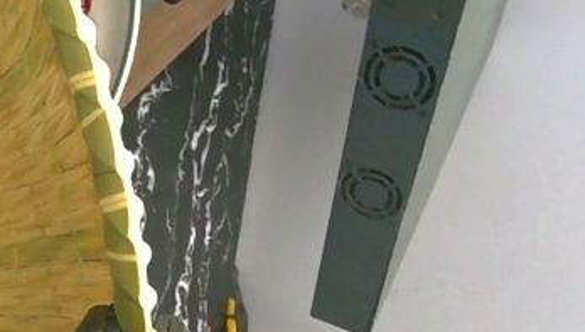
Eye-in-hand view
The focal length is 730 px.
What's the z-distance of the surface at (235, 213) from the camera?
91.9cm
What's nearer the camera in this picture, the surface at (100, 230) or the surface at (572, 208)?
The surface at (100, 230)
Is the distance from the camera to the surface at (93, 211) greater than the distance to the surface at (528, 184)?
No
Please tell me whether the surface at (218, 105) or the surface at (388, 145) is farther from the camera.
The surface at (218, 105)
